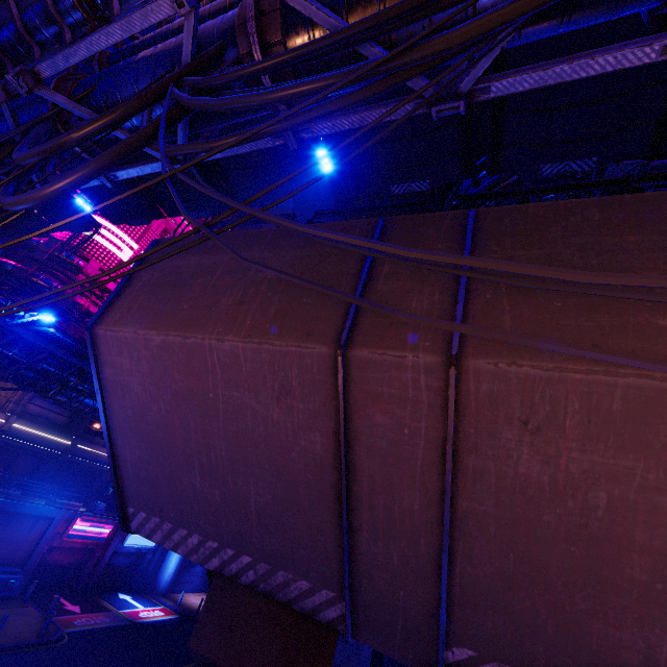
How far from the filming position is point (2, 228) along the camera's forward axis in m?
22.0

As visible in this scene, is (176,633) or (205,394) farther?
(176,633)

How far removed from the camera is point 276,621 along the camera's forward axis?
588 cm

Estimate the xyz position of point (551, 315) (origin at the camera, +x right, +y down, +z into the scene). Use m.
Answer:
(2.49, -0.21, 3.81)

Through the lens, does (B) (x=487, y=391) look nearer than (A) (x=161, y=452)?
Yes

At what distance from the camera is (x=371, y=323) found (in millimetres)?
4594

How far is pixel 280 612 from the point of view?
5941 millimetres

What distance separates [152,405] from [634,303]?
7595 millimetres

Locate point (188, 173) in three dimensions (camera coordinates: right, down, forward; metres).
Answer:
(-5.89, -6.48, 13.51)

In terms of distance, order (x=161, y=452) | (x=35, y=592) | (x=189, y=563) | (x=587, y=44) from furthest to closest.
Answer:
1. (x=189, y=563)
2. (x=35, y=592)
3. (x=587, y=44)
4. (x=161, y=452)

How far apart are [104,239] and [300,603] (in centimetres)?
3254

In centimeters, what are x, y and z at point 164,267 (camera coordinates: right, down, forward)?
(-375, -147, 739)

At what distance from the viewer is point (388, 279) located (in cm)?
495

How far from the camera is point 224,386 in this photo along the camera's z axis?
18.3 feet

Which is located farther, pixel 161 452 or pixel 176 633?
pixel 176 633

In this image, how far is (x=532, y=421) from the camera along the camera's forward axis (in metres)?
3.66

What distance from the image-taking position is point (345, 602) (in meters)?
5.27

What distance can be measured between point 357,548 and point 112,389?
581cm

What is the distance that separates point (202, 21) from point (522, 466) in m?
8.81

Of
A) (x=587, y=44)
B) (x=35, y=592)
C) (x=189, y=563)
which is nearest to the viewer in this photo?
(x=587, y=44)

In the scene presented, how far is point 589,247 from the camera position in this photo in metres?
4.14

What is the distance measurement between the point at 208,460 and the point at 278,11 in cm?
700

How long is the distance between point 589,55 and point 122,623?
32.9m
